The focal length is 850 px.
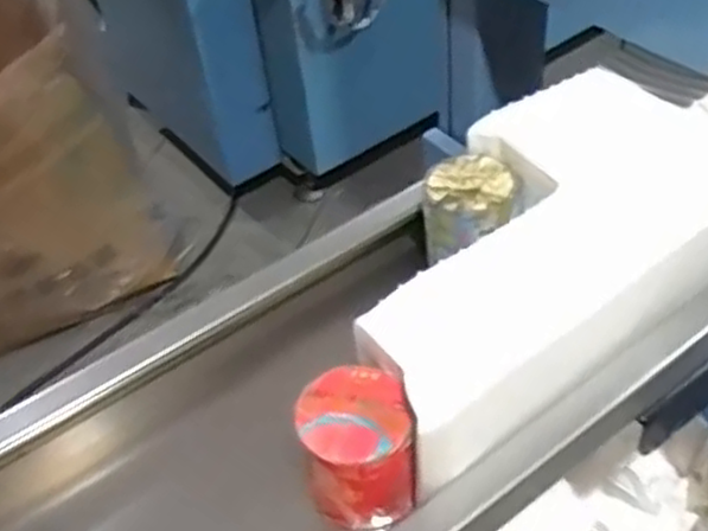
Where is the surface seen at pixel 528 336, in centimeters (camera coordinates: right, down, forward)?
(12.8, 5.2, 62.4)

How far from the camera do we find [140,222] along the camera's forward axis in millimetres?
1816

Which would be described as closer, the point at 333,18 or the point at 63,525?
the point at 63,525

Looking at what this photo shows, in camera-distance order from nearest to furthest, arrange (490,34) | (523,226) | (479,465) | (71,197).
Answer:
(479,465), (523,226), (490,34), (71,197)

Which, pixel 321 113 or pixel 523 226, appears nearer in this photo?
pixel 523 226

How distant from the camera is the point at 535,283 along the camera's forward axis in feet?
2.13

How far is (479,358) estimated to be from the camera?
61.1 cm

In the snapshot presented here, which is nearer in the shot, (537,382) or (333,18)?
(537,382)

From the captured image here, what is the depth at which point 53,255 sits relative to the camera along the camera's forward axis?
1.71 m

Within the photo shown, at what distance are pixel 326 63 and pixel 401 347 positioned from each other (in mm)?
1419

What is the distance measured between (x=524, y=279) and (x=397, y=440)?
16.3cm

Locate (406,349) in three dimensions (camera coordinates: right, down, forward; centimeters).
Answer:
(3.7, 6.0, 61.1)

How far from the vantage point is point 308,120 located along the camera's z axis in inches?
79.77

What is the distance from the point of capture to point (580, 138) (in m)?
0.78

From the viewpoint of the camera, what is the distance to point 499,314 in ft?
2.09

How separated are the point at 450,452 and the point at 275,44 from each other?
148.5 cm

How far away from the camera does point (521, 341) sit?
621mm

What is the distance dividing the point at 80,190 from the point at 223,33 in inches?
18.99

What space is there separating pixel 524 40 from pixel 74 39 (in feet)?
3.47

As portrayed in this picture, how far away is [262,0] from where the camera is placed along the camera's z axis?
184.6cm

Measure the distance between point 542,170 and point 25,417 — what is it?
48.7cm

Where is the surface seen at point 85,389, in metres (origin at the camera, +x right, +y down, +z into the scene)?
(-0.223, 0.103, 0.720)

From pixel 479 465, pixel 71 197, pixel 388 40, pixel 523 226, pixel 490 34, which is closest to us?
pixel 479 465
